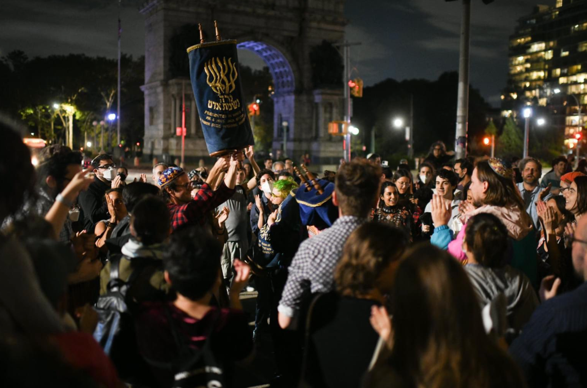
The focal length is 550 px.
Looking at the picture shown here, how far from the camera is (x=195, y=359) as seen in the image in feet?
8.63

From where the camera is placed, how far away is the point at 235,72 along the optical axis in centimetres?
512

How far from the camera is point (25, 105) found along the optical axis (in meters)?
57.3

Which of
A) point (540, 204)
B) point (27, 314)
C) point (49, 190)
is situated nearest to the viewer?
point (27, 314)

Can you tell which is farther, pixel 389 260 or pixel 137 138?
pixel 137 138

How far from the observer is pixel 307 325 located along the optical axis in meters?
2.76

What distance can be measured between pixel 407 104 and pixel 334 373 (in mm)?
78116

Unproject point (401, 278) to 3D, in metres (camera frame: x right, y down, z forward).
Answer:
(0.40, 0.31, 2.02)

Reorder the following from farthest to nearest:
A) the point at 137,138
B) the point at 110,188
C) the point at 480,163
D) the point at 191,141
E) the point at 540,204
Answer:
the point at 137,138 → the point at 191,141 → the point at 110,188 → the point at 540,204 → the point at 480,163

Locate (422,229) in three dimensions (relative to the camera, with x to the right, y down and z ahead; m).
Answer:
(1.55, 0.43, 6.55)

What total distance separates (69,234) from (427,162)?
7.26 metres

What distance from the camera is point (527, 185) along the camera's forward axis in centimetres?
820

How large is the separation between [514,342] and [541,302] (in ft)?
1.40

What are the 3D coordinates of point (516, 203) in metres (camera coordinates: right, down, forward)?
(1.84, 0.07, 4.52)

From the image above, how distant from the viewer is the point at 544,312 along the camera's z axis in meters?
2.52

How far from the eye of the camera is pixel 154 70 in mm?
42938

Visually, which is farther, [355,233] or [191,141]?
[191,141]

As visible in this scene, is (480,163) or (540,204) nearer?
(480,163)

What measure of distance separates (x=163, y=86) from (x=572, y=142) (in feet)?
160

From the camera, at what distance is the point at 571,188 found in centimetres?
573

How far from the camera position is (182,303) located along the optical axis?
275 cm

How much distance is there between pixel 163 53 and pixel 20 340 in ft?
139

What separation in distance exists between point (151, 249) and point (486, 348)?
6.86ft
